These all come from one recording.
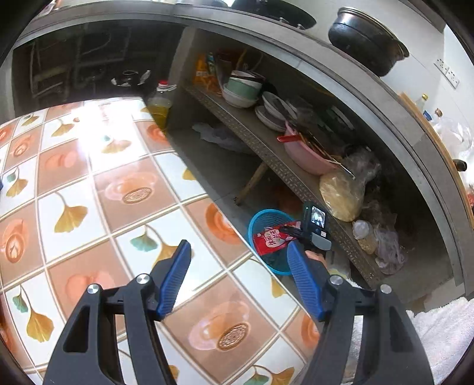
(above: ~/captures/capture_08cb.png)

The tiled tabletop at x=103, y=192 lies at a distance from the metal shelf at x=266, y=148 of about fifty-seven centimetres.
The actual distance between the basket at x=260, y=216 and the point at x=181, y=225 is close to forty-seven centimetres.
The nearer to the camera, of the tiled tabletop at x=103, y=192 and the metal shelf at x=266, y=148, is the tiled tabletop.
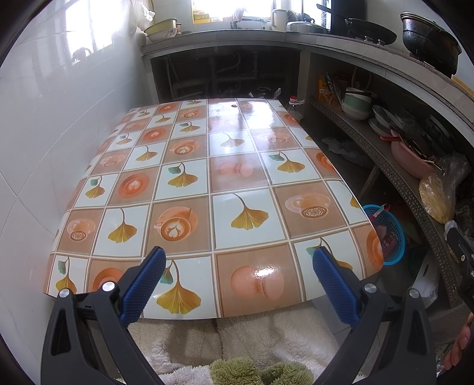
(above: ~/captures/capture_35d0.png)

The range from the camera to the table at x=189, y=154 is thirty-seven centimetres.
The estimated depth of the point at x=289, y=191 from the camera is twenty-nine centimetres.
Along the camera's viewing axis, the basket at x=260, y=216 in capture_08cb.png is sixty-six centimetres out.
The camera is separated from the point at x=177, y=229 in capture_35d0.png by twenty-five centimetres.
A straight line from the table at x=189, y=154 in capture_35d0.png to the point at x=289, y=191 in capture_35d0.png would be twenty-two centimetres long.
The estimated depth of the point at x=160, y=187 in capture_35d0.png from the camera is thirty-one centimetres.
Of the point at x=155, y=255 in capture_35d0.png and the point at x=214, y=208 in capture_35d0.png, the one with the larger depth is the point at x=214, y=208 in capture_35d0.png.
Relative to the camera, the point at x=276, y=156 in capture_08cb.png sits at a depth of sixty-four centimetres.
